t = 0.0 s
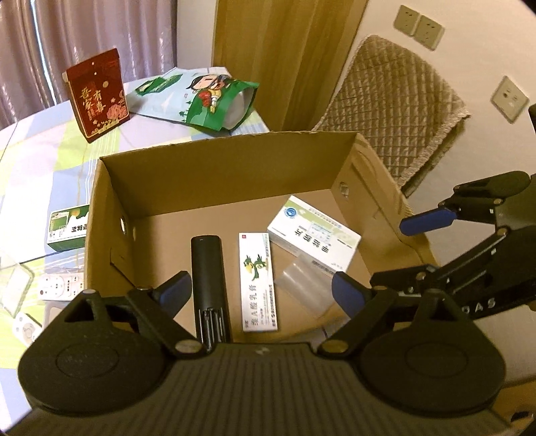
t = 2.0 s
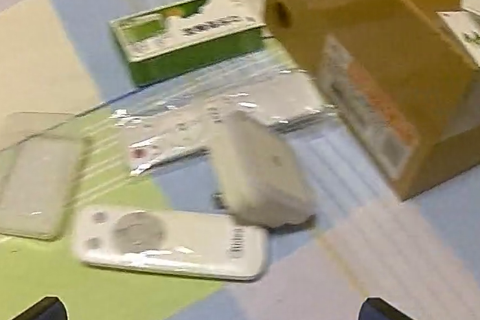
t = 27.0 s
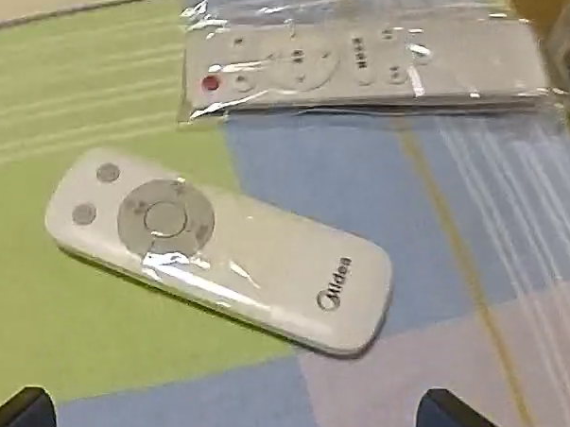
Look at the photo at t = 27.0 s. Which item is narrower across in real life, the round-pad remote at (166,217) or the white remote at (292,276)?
the round-pad remote

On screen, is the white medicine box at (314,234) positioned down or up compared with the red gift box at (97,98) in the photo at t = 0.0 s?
down

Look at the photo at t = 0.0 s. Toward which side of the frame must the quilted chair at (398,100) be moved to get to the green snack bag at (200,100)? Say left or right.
left

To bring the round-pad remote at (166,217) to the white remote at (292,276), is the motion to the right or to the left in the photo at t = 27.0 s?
right

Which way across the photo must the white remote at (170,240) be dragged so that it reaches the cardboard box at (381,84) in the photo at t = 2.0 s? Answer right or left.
right

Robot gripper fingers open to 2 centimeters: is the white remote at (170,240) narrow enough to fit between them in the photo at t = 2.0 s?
no

